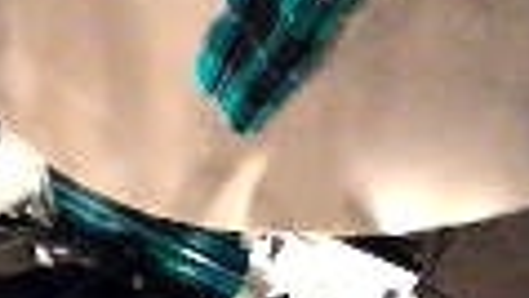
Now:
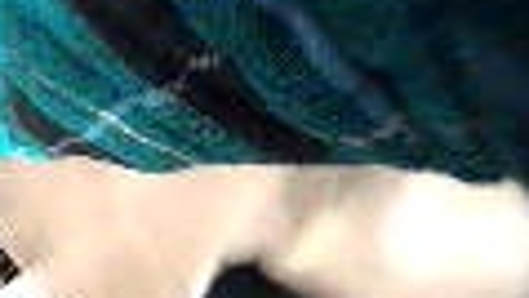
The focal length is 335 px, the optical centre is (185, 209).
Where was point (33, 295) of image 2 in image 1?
[4, 170]
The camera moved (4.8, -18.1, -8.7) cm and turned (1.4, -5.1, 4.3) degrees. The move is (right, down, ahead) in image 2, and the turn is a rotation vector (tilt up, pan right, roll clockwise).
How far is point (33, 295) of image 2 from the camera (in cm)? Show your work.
Same point in image 1: (4, 170)
Lens distortion: too large to triangulate
Depth ≈ 56.0 cm
